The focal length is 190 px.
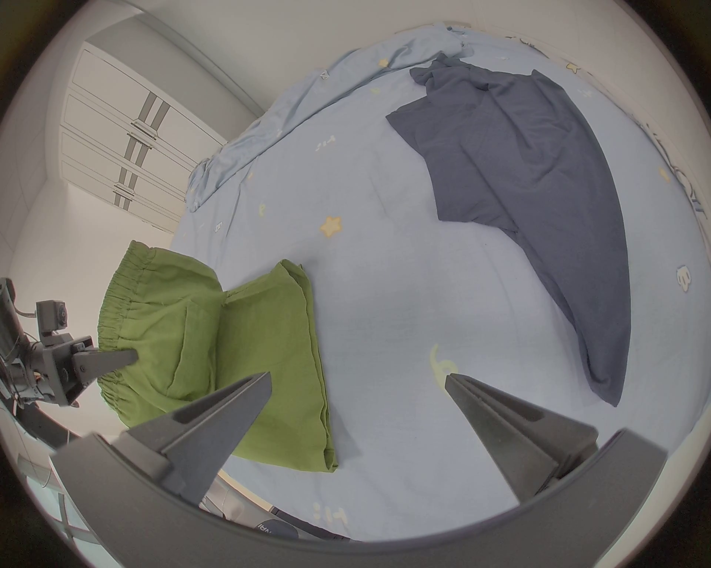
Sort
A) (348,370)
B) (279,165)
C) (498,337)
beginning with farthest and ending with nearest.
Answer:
1. (279,165)
2. (348,370)
3. (498,337)

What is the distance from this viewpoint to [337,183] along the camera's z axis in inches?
11.62

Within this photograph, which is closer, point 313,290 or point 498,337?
point 498,337

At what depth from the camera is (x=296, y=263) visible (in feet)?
0.92

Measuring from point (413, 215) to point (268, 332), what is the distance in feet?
0.79

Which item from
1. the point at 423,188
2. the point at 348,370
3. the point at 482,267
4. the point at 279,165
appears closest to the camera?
the point at 482,267

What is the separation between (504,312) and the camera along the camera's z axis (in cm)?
14.4

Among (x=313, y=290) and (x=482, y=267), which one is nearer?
(x=482, y=267)

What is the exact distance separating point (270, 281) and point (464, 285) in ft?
0.77

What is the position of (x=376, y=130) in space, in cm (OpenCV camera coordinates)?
(4.0, -28.8, 29.8)

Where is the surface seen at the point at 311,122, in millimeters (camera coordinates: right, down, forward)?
(-125, -461, 439)

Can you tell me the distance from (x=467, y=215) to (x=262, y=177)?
0.51 metres

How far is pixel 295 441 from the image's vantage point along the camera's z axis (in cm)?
18.0

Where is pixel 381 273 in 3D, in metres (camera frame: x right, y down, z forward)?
(0.030, -0.012, 0.213)

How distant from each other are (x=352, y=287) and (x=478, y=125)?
29.3cm

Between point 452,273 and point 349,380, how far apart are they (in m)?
0.15

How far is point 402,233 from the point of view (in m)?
0.21

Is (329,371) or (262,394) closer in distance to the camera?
(262,394)

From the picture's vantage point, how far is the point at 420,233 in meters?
0.20

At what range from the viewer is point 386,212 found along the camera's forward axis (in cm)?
23.5

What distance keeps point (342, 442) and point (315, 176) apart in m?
0.41

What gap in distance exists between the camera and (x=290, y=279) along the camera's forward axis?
0.775 feet

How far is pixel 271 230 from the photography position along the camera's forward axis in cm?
34.1
